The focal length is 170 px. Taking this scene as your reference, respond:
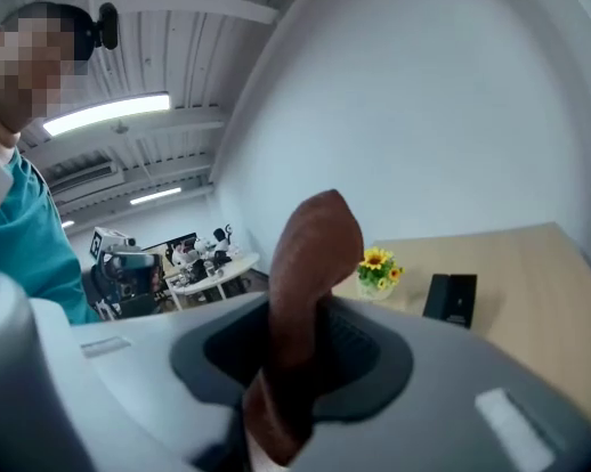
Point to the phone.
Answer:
[451,296]

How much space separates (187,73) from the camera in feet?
3.91

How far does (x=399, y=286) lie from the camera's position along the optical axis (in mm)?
547

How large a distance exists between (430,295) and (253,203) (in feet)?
7.80

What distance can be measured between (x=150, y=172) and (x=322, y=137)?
369.4 cm

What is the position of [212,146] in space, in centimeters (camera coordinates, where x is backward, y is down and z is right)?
(-302.6, -181.7, -171.7)

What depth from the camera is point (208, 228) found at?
4.33 meters

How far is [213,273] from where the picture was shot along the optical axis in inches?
53.79

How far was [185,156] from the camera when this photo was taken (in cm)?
314.9

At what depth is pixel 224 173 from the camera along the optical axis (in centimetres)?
312.7

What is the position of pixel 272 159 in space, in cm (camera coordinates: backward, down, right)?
(-168.5, -81.1, -24.7)

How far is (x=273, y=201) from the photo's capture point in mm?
1984

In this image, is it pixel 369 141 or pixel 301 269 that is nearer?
pixel 301 269

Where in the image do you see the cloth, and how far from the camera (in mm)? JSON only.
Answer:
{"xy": [308, 269], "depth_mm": 94}

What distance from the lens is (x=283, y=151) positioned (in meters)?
1.50

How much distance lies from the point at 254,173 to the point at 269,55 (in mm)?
1366

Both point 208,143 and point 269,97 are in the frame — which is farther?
point 208,143

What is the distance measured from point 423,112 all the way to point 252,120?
175.7 centimetres

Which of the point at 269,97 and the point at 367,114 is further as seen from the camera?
the point at 269,97
